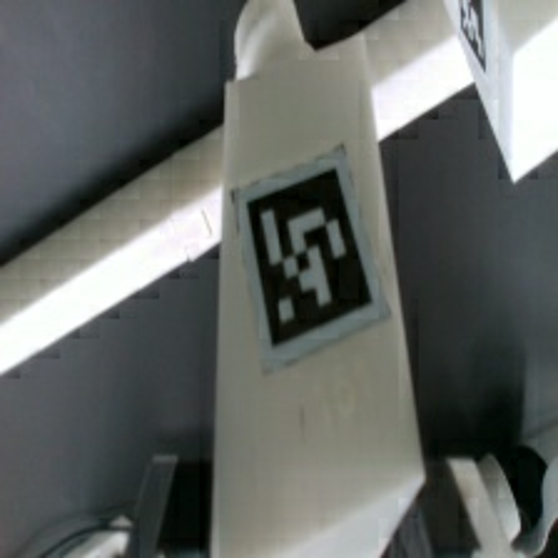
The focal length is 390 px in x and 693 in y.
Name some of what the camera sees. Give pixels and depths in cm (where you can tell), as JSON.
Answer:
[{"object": "leg", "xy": [300, 275]}, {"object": "bar", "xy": [100, 262], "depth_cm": 21.0}]

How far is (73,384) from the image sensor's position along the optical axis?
29.6 centimetres

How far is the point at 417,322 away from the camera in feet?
1.09

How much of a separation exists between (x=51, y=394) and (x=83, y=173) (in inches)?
5.09

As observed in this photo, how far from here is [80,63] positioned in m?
0.20

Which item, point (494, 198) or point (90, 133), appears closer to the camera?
point (90, 133)

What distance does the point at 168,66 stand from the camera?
0.665 ft

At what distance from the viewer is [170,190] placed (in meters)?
0.21

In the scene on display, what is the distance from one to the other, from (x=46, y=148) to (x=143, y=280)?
0.06 meters

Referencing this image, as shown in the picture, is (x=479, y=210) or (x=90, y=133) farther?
(x=479, y=210)

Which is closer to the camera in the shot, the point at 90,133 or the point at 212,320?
the point at 90,133

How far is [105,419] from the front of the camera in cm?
32.0

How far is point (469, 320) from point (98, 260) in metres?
0.29

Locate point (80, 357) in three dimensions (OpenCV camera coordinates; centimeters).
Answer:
(-14.6, 3.4, 28.5)

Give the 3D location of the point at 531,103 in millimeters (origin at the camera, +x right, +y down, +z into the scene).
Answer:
(83, -32, 132)

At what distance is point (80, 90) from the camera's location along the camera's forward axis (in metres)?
0.20

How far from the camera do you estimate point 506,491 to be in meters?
0.41
